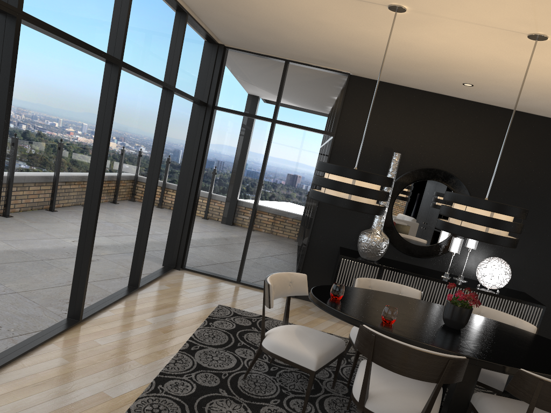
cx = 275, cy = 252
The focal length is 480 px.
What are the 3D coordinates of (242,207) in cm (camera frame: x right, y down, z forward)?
(-40, -54, 586)

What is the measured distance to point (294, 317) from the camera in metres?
5.22

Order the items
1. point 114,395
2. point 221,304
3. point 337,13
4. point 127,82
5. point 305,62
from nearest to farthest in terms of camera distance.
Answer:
point 114,395 → point 337,13 → point 127,82 → point 221,304 → point 305,62

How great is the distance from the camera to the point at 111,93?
346 centimetres

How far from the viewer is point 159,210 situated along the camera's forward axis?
16.6ft

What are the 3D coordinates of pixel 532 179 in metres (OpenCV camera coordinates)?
(2.92, -0.83, 5.39)

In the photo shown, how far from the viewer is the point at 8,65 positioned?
7.84 ft

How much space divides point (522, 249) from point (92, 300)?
15.4 feet

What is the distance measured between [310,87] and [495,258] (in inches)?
111

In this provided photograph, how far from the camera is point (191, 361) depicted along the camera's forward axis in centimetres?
360

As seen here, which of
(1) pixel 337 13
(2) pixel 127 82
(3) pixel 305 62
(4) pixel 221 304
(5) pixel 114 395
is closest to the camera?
(5) pixel 114 395

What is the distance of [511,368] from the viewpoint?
278cm

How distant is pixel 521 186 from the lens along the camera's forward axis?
5.42m

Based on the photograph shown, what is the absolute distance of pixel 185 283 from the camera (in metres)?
5.50

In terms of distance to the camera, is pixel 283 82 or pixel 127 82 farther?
pixel 283 82

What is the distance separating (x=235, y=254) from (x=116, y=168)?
2.34 m

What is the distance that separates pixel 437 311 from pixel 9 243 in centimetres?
301

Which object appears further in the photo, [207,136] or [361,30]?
[207,136]

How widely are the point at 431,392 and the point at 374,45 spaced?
113 inches

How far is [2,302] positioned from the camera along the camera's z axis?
2.88 metres

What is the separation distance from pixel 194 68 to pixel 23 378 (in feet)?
11.6

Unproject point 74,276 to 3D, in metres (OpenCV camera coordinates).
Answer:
(-1.54, 0.19, 3.65)
